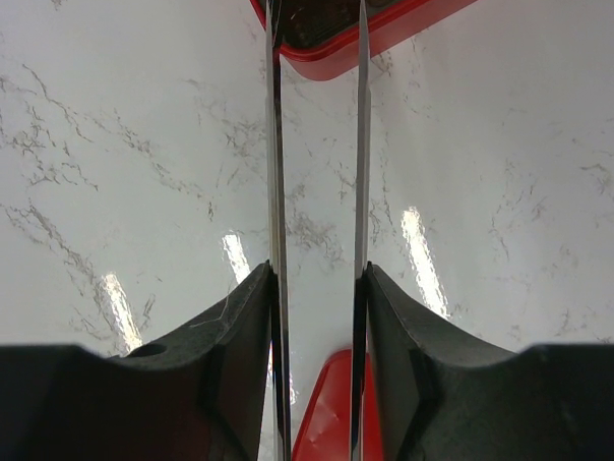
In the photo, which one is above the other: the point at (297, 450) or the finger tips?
the finger tips
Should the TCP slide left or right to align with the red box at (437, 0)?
right
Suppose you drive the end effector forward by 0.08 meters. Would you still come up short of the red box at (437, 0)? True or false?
true
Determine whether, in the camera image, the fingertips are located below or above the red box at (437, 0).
below
